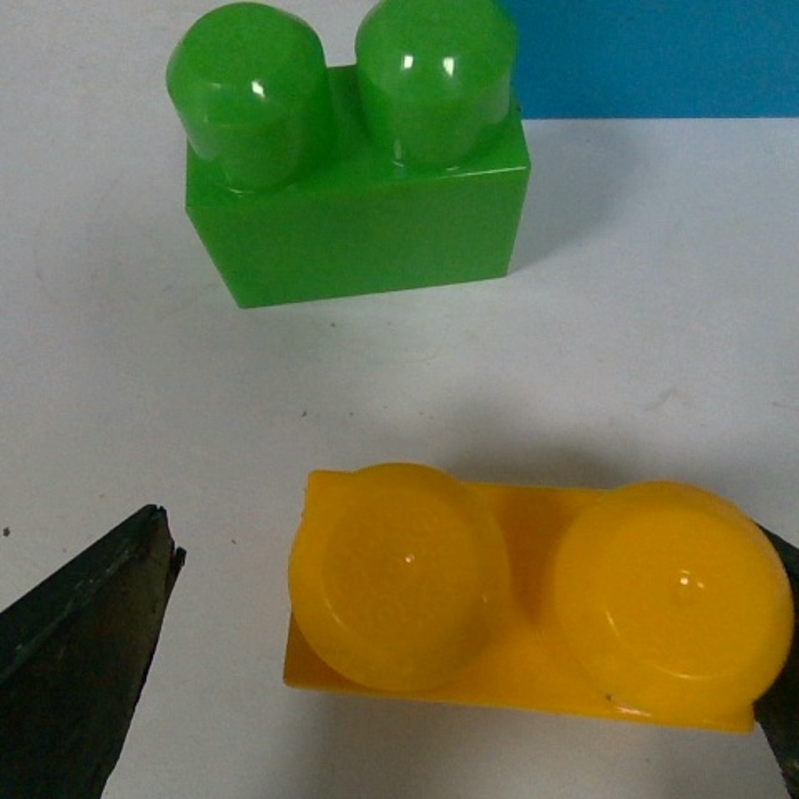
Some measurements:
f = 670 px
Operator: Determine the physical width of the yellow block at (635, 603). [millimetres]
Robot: 29 millimetres
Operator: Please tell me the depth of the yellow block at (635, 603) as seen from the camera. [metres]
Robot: 0.072 metres
